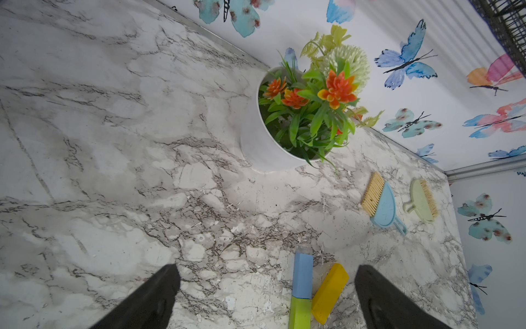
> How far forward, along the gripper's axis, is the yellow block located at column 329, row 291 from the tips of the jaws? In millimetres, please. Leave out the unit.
129
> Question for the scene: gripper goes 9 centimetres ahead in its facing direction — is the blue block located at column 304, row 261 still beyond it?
Yep
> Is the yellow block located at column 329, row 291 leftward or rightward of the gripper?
right
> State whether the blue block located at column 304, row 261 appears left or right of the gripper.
right
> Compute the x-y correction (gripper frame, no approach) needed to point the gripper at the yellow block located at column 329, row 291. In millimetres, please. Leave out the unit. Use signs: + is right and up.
109, -231
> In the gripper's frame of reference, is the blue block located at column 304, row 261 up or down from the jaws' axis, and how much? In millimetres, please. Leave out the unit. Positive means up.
-181
